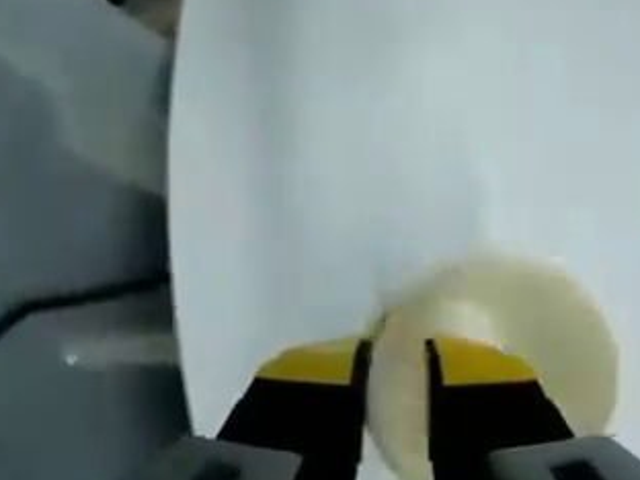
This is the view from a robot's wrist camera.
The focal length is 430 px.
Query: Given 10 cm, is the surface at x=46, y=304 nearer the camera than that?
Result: No.
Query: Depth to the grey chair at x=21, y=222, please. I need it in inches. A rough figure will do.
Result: 8
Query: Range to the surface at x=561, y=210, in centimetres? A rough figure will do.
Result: 22
